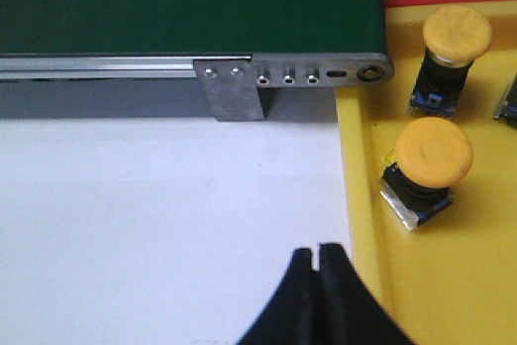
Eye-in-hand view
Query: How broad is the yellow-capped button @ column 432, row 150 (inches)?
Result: 1.4 inches
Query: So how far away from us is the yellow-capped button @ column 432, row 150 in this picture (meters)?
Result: 0.240 meters
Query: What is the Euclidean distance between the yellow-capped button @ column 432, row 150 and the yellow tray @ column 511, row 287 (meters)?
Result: 0.105 meters
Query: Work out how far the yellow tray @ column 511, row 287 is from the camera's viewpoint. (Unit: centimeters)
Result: 28.3 centimeters
